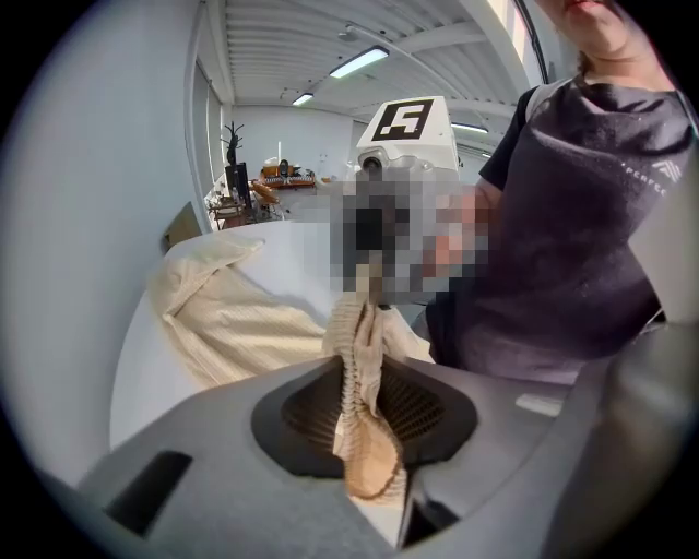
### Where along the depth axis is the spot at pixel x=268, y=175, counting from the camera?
4.06 metres

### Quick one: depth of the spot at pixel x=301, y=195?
4.08 metres

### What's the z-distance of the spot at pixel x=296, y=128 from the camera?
3.65 metres

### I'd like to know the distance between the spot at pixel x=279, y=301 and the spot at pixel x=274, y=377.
0.25 metres

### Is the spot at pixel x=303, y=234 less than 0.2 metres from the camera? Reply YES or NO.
NO

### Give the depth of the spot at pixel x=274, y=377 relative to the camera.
0.07 metres

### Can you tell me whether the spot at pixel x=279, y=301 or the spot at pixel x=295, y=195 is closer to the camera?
The spot at pixel x=279, y=301

